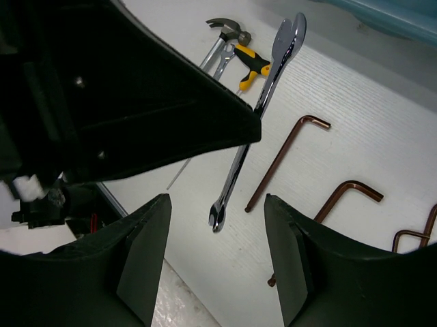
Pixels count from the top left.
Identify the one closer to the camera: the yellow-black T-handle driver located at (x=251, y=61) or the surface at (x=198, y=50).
yellow-black T-handle driver located at (x=251, y=61)
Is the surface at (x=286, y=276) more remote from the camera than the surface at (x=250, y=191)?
no
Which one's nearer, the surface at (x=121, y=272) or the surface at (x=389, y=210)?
surface at (x=121, y=272)
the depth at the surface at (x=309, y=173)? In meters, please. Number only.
0.35
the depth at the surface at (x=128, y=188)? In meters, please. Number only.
0.49
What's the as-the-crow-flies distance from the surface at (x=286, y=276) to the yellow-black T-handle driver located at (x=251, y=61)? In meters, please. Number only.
0.34
